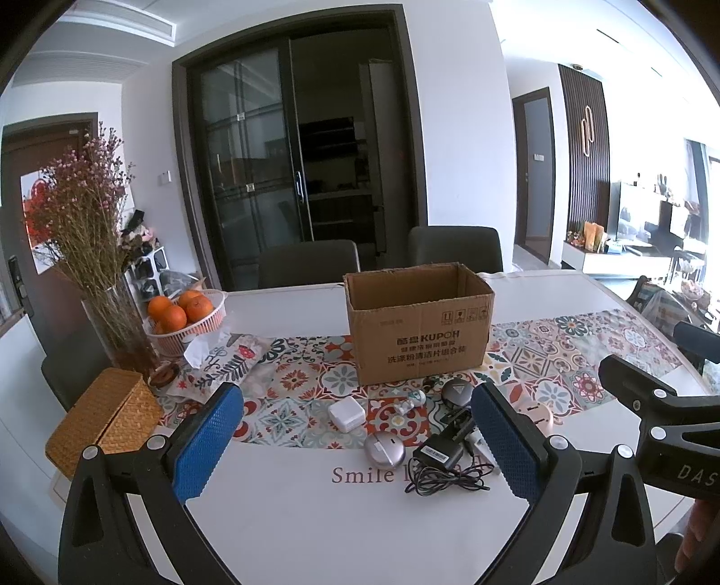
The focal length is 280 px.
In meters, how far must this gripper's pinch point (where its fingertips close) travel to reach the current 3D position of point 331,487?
0.268

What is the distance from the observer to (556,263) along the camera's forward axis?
250.4cm

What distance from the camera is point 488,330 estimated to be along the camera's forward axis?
1.410 ft

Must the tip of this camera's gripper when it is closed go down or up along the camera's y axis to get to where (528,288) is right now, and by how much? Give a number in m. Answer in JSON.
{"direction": "up", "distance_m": 0.088}

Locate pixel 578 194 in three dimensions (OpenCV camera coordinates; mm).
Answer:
(2289, -1155, 1990)

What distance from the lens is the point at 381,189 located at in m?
1.713

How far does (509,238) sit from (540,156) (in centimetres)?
253.7

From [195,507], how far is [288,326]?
48.0 cm

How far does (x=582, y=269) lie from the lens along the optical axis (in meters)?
1.992

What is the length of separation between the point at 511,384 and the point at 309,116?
10.966 feet

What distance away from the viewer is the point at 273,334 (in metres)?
0.652

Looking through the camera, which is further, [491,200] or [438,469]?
[491,200]

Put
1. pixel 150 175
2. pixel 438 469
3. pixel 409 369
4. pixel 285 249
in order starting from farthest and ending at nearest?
pixel 150 175
pixel 285 249
pixel 409 369
pixel 438 469

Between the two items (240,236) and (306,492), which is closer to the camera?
(306,492)

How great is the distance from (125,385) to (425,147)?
5.469 ft

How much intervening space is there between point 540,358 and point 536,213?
3.768m

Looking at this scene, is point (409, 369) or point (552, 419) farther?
point (409, 369)

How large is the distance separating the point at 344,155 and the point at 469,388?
344.1 cm

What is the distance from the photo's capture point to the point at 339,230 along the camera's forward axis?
11.623 feet

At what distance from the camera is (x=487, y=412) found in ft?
0.305

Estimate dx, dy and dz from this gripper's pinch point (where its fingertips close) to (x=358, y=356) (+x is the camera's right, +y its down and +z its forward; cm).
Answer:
(0.3, 4.5, 30.0)

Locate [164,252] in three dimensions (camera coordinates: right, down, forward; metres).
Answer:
(-1.446, -0.404, 1.682)

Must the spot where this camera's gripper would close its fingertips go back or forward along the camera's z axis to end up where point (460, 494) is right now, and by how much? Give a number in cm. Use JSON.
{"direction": "forward", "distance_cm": 13.9}

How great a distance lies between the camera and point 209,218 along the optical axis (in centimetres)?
170.0

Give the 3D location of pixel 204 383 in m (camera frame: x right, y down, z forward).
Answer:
(-0.269, 0.136, 0.420)

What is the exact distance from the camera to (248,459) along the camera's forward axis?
1.129 ft

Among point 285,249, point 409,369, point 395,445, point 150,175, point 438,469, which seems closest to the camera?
point 438,469
